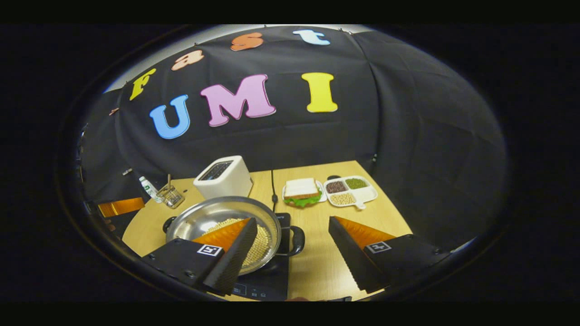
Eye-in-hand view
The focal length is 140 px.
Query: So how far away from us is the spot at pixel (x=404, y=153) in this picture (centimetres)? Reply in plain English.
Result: Roughly 54.6 cm from the viewpoint.
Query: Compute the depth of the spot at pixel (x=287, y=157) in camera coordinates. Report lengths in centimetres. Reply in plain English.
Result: About 73.5 cm from the camera.
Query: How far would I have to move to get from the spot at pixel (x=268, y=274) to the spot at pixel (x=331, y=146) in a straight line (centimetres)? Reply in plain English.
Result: The distance is about 70.7 cm.
